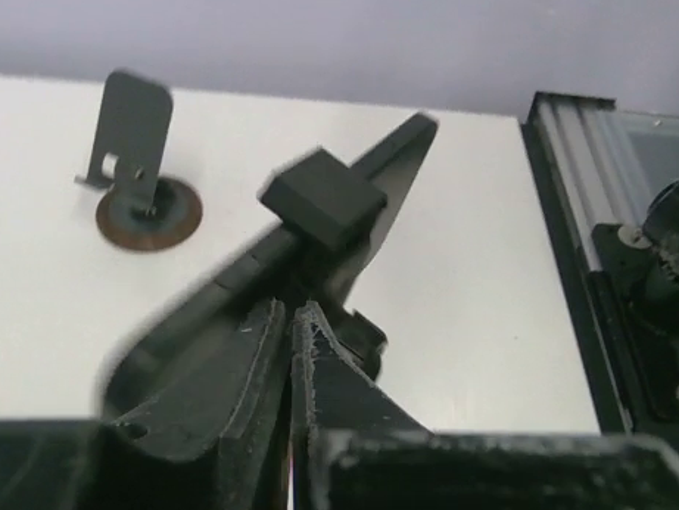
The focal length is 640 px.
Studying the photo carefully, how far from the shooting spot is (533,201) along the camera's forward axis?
2.080 feet

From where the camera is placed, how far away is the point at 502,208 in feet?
2.045

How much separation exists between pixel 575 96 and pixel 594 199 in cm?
17.7

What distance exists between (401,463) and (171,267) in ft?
1.717

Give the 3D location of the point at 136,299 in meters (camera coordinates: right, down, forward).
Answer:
(-0.165, 0.036, 0.510)

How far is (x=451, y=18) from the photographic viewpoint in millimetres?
681

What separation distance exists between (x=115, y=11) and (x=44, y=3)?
77 millimetres

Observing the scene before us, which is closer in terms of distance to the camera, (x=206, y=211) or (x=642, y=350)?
(x=642, y=350)

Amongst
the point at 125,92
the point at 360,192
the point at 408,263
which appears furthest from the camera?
the point at 408,263

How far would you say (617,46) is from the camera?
27.61 inches

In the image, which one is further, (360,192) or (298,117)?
(298,117)

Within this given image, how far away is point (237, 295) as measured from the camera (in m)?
0.137

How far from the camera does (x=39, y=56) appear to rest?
71.8 centimetres

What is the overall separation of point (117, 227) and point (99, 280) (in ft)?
0.173

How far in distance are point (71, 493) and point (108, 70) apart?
2.551 ft

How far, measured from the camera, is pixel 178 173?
612mm

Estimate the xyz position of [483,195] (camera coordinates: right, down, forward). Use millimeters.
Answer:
(141, -59, 633)

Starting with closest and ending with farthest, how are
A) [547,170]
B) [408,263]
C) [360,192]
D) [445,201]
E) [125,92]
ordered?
[360,192] < [125,92] < [408,263] < [445,201] < [547,170]

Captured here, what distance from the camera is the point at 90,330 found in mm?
487

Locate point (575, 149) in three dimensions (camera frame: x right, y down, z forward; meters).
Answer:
(0.253, -0.114, 0.696)

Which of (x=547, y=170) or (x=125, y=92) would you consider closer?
(x=125, y=92)

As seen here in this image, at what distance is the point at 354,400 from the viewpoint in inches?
3.41

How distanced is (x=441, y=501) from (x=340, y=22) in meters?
0.706
